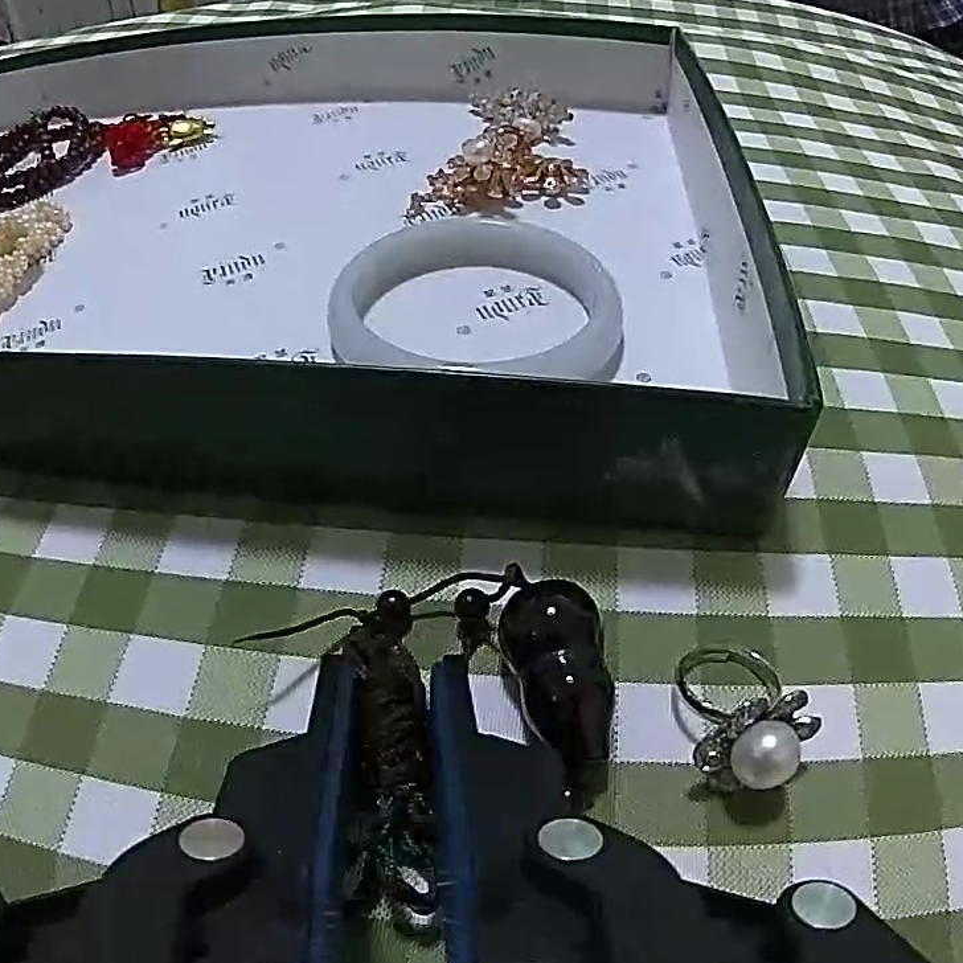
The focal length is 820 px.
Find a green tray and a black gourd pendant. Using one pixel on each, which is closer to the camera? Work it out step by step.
Green tray: at (262, 437), depth ≈ 14.9 cm
Black gourd pendant: at (560, 668), depth ≈ 12.0 cm
Comparison: 12.0 < 14.9
Answer: black gourd pendant
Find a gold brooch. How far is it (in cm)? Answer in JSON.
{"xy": [500, 159], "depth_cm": 24.2}
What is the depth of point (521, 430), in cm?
13.7
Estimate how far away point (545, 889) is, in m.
0.072
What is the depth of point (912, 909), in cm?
9.7
